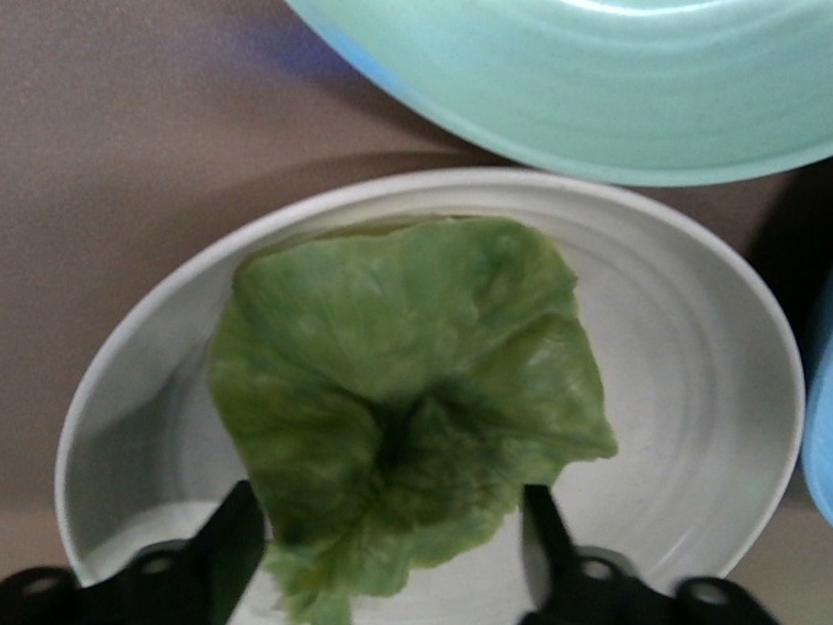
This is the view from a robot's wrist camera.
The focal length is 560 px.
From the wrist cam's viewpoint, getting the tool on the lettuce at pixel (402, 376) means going up.
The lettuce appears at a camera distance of 14 cm.
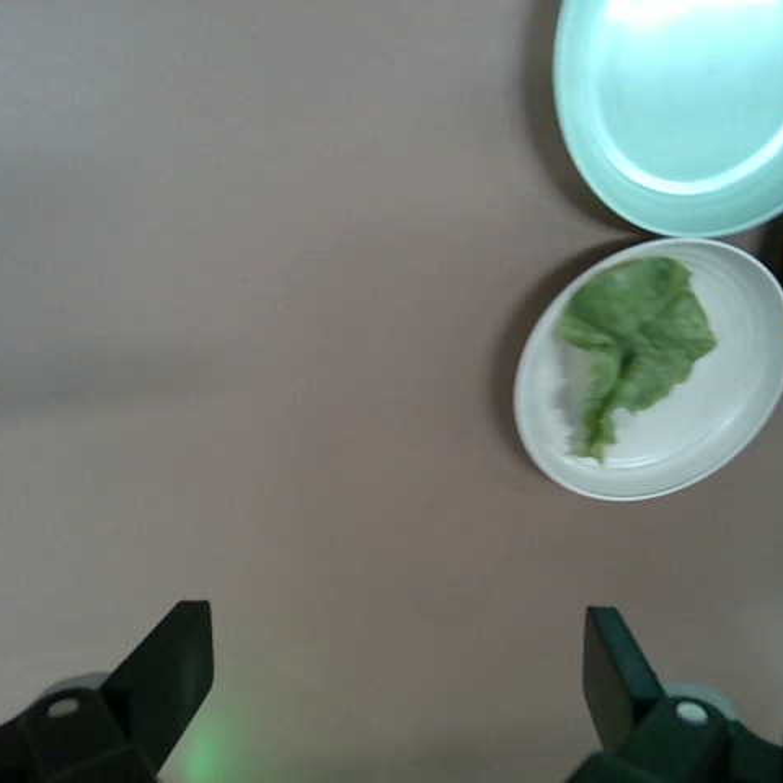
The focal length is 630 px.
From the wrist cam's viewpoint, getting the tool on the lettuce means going up.
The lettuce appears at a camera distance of 41 cm.
